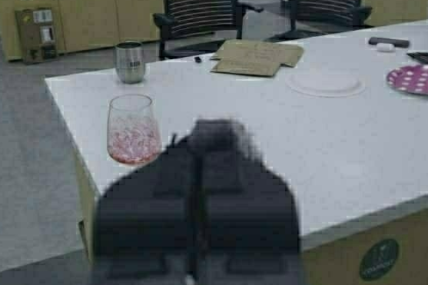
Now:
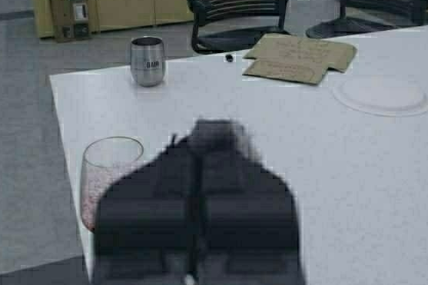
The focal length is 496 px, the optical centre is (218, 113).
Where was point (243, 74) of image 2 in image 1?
[211, 71]
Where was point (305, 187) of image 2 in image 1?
[266, 147]
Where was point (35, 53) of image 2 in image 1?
[5, 75]
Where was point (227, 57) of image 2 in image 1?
[196, 58]
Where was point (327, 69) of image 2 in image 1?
[280, 65]
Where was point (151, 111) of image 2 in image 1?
[138, 102]
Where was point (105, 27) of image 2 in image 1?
[71, 48]
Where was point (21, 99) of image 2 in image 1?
out of view
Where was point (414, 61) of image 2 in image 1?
[351, 57]
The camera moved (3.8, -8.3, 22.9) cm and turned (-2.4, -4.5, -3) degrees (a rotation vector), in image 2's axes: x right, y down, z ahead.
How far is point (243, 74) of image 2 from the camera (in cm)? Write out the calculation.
Match in image 1: (211, 71)
Lens distortion: small
With the camera's turn undone = (211, 71) rotated by (2.4, 4.5, 3) degrees = (253, 51)
Disparity in y = 51 - 74 = -23 px
Pixels from centre = 51 - 113 = -62 px
Depth = (focal length × move down - pixels from centre × move ahead) / disparity = (496 × (-8.3) - (-62) × 22.9) / (-23) = (-4116.8 - (-1419.8)) / (-23) = -2697 / (-23) = 117.3 cm
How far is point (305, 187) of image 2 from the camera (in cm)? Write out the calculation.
Match in image 1: (266, 147)
Lens distortion: small
With the camera's turn undone = (266, 147) rotated by (2.4, 4.5, 3) degrees = (304, 130)
Disparity in y = 130 - 187 = -57 px
Pixels from centre = 130 - 113 = 17 px
Depth = (focal length × move down - pixels from centre × move ahead) / disparity = (496 × (-8.3) - 17 × 22.9) / (-57) = (-4116.8 - 389.3) / (-57) = -4506.1 / (-57) = 79.1 cm
